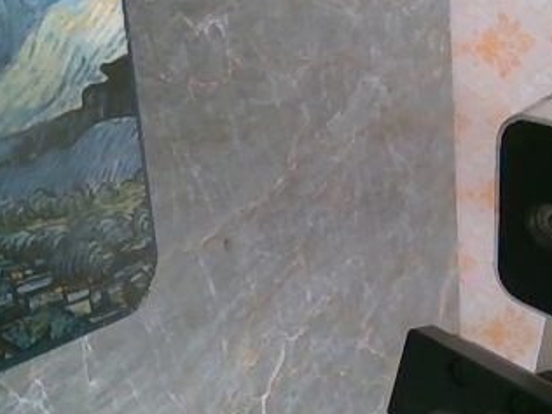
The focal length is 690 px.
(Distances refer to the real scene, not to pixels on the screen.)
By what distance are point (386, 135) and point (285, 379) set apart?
20.2 centimetres

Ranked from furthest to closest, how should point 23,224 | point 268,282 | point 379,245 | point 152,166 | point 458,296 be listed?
point 458,296
point 379,245
point 268,282
point 152,166
point 23,224

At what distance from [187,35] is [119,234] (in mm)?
161

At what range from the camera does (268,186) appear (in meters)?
0.364

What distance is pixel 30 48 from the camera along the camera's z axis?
0.492 ft

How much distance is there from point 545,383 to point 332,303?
11.12 inches

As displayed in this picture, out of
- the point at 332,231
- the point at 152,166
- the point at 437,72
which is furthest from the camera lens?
the point at 437,72

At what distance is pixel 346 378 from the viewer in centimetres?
44.0

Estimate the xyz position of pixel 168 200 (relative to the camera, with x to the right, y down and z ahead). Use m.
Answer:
(-0.045, -0.003, 0.298)

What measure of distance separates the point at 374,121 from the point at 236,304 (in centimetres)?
19.5

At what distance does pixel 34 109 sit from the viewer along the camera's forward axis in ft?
0.495

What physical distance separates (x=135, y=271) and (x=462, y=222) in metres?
0.536

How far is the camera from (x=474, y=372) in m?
0.147

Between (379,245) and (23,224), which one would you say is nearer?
(23,224)

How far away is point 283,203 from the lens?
14.85 inches

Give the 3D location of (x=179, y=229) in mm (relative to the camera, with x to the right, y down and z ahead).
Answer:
(-42, 10, 304)

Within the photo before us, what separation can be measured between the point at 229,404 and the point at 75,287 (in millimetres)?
192

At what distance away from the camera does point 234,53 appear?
1.114ft

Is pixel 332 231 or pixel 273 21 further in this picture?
pixel 332 231

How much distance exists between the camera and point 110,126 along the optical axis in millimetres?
169

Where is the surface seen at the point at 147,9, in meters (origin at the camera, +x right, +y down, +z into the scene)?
(-0.052, -0.081, 0.288)

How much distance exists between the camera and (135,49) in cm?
28.2

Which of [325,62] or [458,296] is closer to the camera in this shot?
[325,62]
